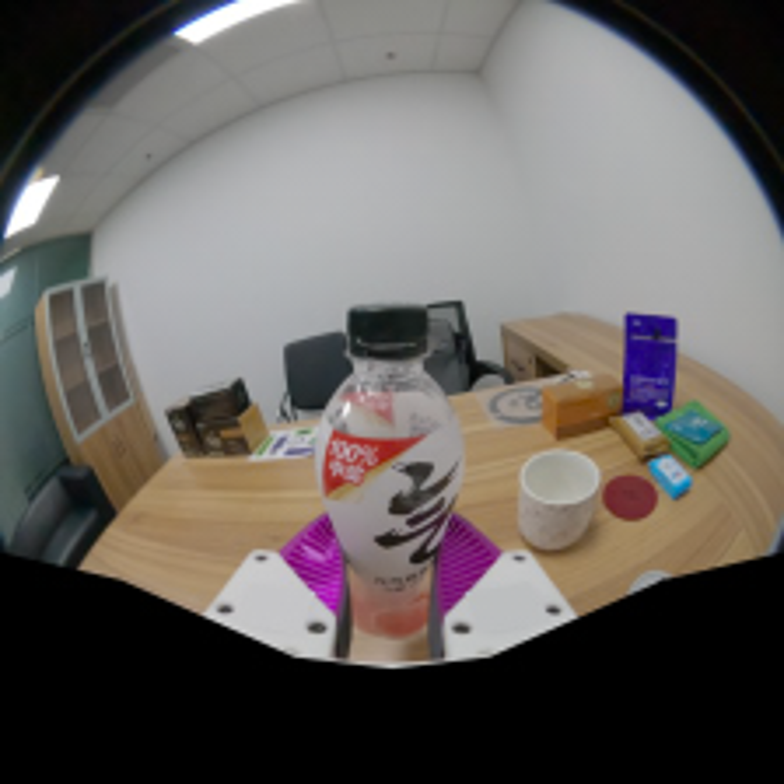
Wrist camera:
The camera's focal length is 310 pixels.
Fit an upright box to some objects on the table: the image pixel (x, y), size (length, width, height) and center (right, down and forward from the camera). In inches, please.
1. white ceramic cup: [558, 491]; [3.8, 3.5, 3.5]; [7.2, 5.0, 11.3] in

